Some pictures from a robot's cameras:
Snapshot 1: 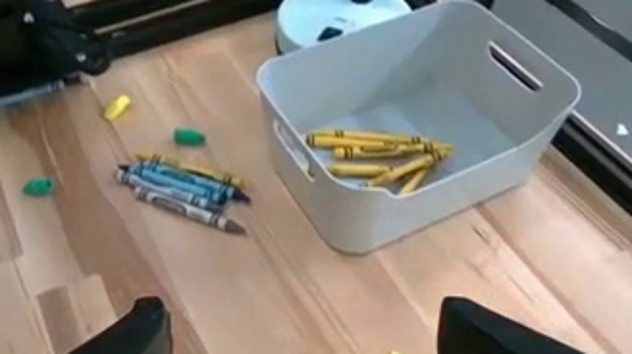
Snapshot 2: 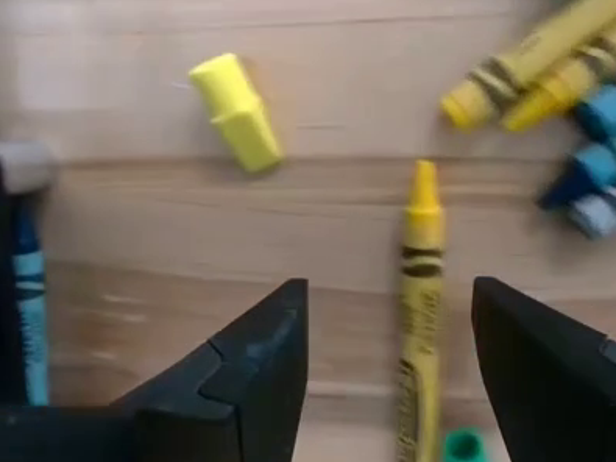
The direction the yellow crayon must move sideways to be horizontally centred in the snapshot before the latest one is right.
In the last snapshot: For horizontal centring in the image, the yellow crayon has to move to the left.
